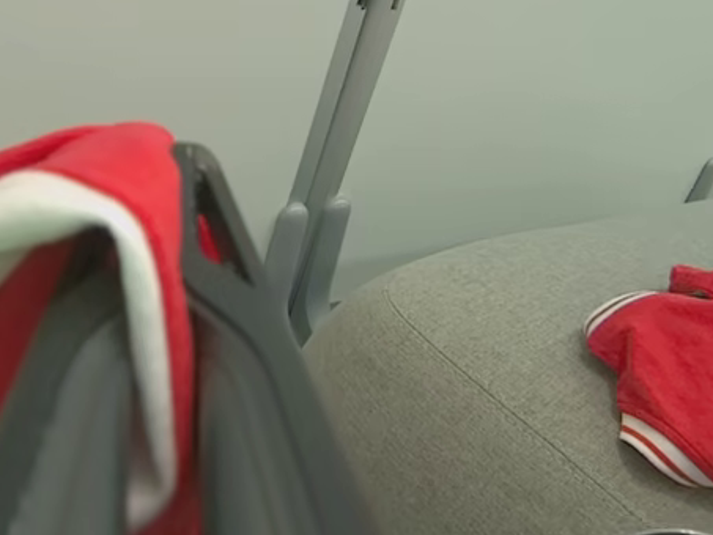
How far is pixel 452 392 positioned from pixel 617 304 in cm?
11.5

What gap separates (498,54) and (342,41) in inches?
10.08

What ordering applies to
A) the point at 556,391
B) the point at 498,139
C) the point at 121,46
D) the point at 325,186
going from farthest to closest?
the point at 498,139 → the point at 325,186 → the point at 121,46 → the point at 556,391

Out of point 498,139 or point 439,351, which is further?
point 498,139

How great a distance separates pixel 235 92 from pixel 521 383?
0.357 m

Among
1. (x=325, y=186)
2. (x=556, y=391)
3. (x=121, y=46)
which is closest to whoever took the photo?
(x=556, y=391)

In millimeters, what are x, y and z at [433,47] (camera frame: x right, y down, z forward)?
(88, -243, 875)

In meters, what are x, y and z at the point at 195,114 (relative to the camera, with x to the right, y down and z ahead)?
(-0.141, -0.139, 0.694)

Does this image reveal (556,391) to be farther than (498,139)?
No

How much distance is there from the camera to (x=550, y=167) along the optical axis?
1.203 meters

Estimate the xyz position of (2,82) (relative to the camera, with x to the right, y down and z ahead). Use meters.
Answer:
(-0.263, -0.137, 0.536)

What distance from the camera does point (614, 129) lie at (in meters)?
1.266

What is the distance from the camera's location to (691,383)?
1.622 feet

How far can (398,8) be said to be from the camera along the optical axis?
80.3cm

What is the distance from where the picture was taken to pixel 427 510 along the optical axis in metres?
0.525

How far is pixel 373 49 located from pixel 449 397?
416mm

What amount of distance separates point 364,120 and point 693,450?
0.493 metres

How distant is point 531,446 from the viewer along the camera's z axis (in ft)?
1.662

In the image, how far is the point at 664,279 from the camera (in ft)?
2.185

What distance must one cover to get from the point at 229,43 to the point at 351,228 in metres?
0.345

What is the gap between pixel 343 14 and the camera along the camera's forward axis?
2.491 ft

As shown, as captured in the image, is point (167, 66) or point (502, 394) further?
point (167, 66)

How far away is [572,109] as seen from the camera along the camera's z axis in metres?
1.151
